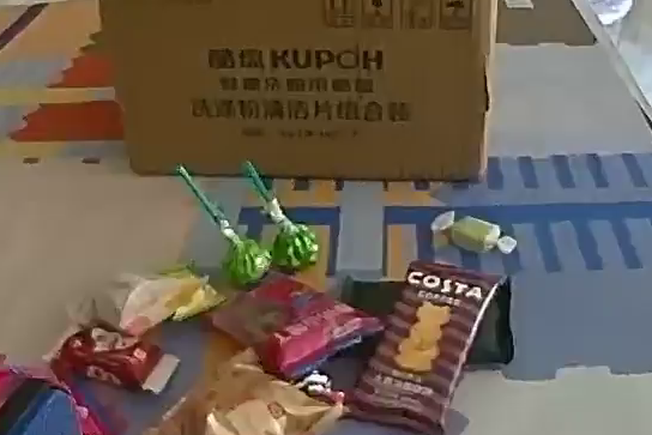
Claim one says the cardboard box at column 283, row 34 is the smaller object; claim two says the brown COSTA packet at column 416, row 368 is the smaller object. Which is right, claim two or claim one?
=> claim two
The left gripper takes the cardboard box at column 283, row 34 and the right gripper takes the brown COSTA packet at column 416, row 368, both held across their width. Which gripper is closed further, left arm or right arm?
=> right arm
